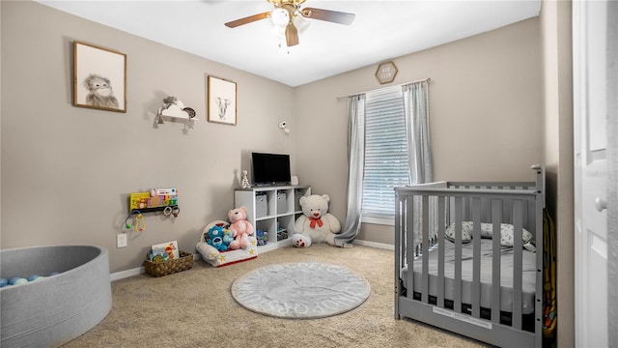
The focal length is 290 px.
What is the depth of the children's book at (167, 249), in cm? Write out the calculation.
Endpoints: (151, 249), (178, 249)
Real size: about 27.5 cm
Size in the image = 178 - 151 = 27 px
Distance = focal length * real size / size in the image = 290 * 27.5 / 27 = 295.4 cm
